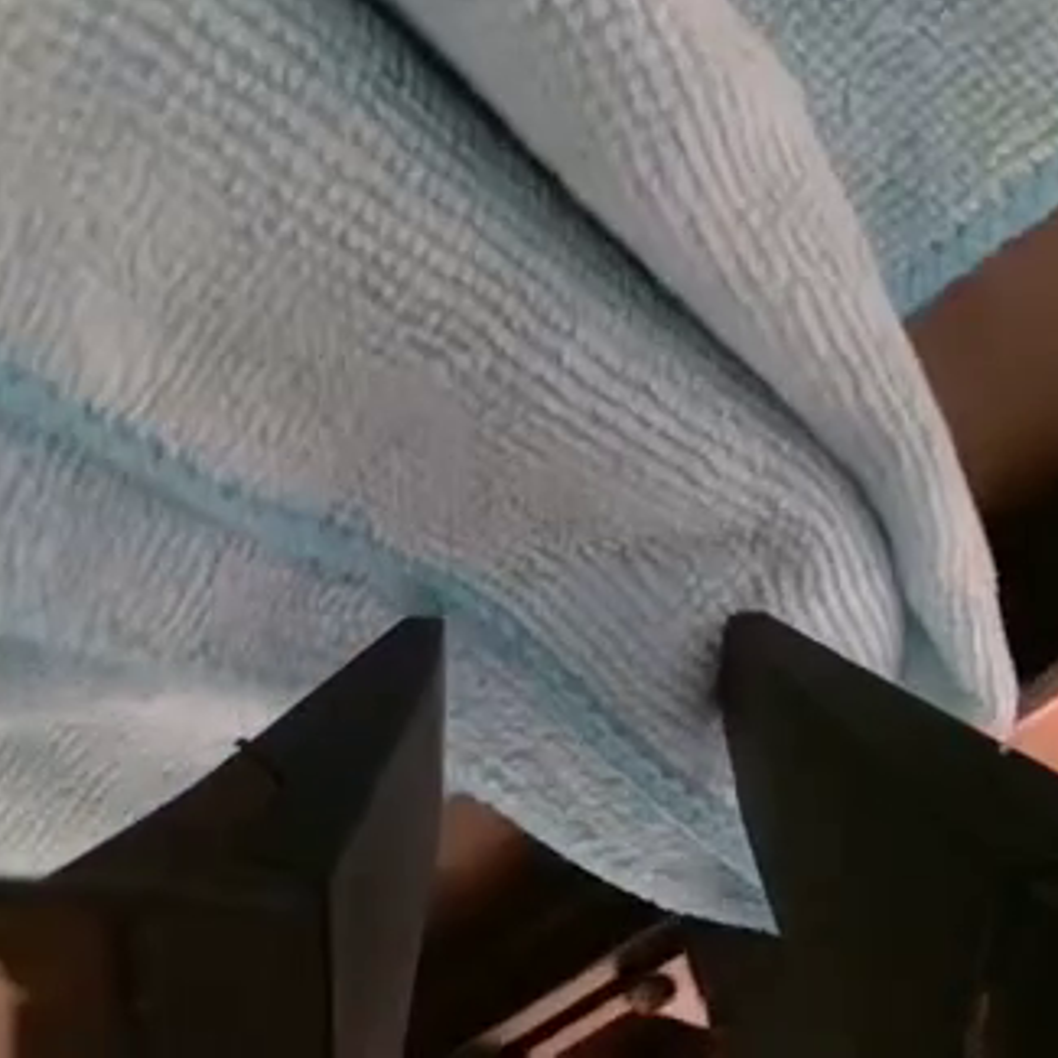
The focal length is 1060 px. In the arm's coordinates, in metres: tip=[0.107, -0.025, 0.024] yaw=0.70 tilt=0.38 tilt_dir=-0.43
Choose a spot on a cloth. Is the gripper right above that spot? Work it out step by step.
Cloth: at (581, 668)
Going straight down, the gripper lands at: (578, 654)
Gap right in the image ≈ 0.000 m
Gap up in the image ≈ -0.003 m
Image right, in the arm's axes = (cos(yaw), sin(yaw)) = (cos(0.70), sin(0.70)) = (0.765, 0.644)
Image up, in the arm's axes = (-sin(yaw), cos(yaw)) = (-0.644, 0.765)
Move = gap right * image right + gap up * image up = 0.000 * (0.765, 0.644) + (-0.003) * (-0.644, 0.765) = (0.002, -0.002) m
Target = tip + move = (0.107, -0.025) + (0.002, -0.002) = (0.109, -0.027) m
Distance to move = sqrt(0.002^2 + (-0.002)^2) = 0.003 m
Lined up (within 0.02 m)? 0.003 < 0.02, so yes
